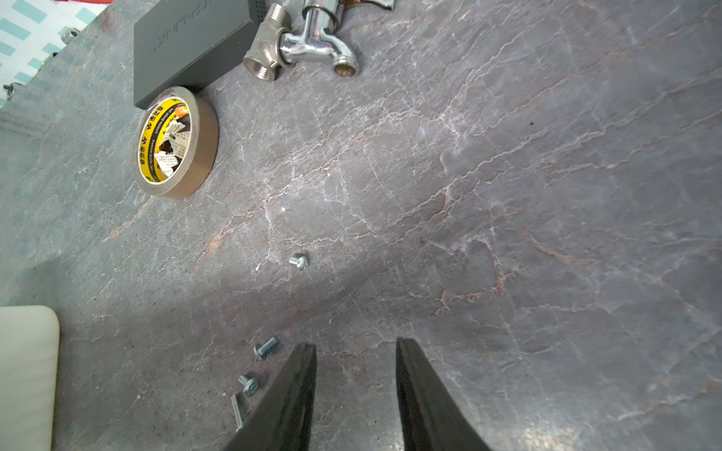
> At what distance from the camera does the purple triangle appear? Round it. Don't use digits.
No purple triangle in this image
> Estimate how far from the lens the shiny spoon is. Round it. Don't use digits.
No shiny spoon visible
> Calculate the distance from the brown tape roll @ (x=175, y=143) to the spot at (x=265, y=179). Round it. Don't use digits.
Ten centimetres
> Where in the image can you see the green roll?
Not in this picture
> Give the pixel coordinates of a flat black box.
(x=187, y=40)
